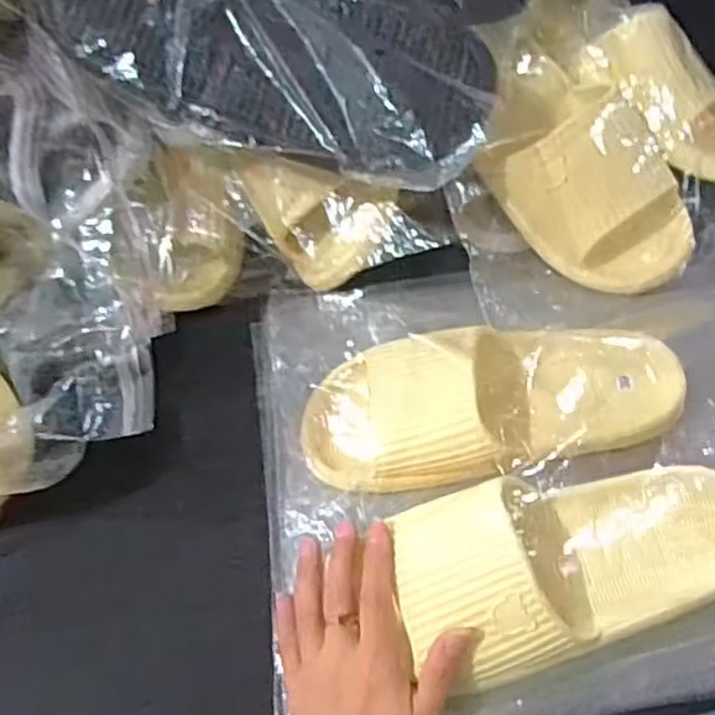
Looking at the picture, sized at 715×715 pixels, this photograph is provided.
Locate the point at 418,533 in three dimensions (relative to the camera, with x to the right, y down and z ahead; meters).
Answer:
(0.037, 0.101, 0.406)

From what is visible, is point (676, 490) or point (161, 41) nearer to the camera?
point (676, 490)

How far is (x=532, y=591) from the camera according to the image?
37.0 cm

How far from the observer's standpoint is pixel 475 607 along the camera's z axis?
1.256ft

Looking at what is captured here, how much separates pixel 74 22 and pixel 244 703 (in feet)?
1.47

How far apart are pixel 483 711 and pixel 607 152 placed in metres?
0.35

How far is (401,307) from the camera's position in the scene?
523mm

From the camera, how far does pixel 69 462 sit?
402 mm

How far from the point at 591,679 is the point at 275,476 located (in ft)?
0.77

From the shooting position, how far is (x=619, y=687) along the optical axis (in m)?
0.39

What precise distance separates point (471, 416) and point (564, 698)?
172mm

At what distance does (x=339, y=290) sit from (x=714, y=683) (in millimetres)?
355

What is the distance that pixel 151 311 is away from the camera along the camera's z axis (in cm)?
46.1

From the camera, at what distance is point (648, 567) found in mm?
405

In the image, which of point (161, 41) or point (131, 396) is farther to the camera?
point (161, 41)

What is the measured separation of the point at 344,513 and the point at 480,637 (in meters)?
0.12

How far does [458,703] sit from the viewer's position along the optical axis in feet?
1.29

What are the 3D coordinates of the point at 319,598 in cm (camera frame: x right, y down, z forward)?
(-1.8, 14.0, 42.1)

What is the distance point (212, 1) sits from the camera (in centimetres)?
47.9

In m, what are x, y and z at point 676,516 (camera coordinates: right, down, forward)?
(0.198, 0.099, 0.414)

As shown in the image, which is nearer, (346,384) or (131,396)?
(131,396)
